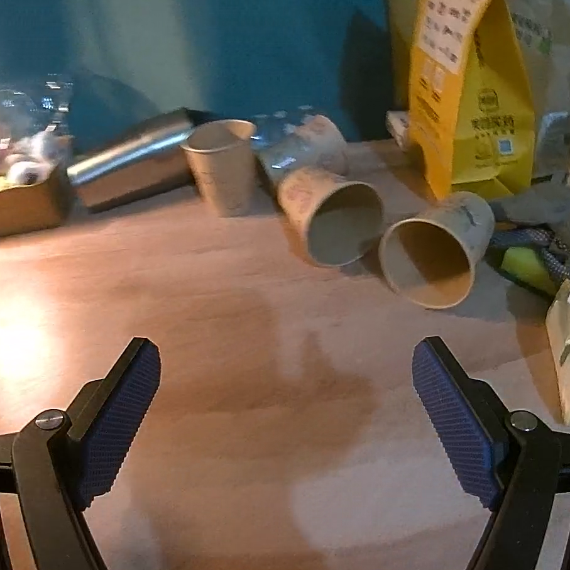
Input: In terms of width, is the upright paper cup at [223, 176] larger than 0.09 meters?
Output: no
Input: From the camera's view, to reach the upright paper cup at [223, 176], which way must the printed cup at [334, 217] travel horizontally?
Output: left
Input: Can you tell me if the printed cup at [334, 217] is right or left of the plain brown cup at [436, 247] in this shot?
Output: left
